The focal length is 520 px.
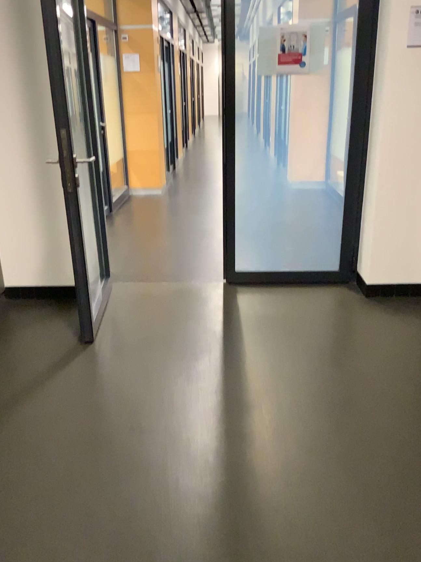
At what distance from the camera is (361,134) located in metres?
3.44

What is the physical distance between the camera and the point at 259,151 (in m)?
3.52

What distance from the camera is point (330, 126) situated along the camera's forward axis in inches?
135

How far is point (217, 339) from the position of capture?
3.11 meters

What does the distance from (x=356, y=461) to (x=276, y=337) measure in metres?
1.12

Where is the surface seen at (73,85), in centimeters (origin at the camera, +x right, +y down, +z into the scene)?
(-68, -97, 253)

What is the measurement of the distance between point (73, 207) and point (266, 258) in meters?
1.64

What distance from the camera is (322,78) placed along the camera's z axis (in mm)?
3336

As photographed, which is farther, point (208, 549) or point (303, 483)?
point (303, 483)

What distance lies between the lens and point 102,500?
6.24 ft

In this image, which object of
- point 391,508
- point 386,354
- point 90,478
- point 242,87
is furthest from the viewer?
point 242,87

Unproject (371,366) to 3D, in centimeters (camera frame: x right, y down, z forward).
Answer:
(85, 45, 277)

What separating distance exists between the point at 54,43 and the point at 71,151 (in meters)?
0.51

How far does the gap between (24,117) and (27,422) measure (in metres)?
1.90

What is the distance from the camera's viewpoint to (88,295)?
3.34 meters

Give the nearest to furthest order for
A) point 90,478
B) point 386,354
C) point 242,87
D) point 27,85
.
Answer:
1. point 90,478
2. point 386,354
3. point 27,85
4. point 242,87

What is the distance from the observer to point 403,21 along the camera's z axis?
3009 millimetres

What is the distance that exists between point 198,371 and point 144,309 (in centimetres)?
90

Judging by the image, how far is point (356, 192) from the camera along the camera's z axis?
360cm

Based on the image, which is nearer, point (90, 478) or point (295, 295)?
point (90, 478)

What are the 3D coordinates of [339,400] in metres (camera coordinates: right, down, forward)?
(0.61, 0.57, 2.48)

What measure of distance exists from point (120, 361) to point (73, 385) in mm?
315

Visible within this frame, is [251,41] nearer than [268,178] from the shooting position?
Yes
